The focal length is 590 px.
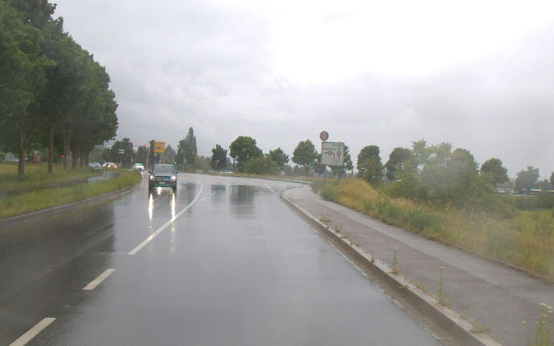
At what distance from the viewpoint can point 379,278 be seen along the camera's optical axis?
28.7 feet

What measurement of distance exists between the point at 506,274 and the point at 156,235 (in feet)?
26.2

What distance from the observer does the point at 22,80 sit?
27619 millimetres

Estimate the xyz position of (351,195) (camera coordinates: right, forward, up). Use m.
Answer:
(3.57, 28.27, -1.03)

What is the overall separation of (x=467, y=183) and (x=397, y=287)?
22.7m

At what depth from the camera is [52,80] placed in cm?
3706

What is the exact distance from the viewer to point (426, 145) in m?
29.9

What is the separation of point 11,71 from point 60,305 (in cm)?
2446

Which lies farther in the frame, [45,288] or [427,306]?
[45,288]

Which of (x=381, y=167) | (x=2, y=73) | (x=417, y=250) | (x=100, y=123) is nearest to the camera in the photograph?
(x=417, y=250)

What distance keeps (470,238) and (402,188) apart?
53.8ft

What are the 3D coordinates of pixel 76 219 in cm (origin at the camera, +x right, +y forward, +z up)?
(-765, 2219, -171)

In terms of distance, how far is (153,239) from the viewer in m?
12.7

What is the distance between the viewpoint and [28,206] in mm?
17853

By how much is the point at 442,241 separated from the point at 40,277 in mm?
7703

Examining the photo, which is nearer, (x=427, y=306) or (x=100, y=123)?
(x=427, y=306)

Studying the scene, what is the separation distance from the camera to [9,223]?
14.7 metres

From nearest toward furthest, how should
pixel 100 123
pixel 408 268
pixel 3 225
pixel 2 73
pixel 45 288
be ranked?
pixel 45 288 → pixel 408 268 → pixel 3 225 → pixel 2 73 → pixel 100 123

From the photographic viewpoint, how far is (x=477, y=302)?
21.2 feet

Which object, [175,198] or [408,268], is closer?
[408,268]

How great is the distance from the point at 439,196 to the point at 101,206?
1575 cm

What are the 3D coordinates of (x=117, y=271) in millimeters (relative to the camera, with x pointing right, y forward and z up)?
(-2380, 8710, -1399)

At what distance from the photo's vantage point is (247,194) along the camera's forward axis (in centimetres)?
3933
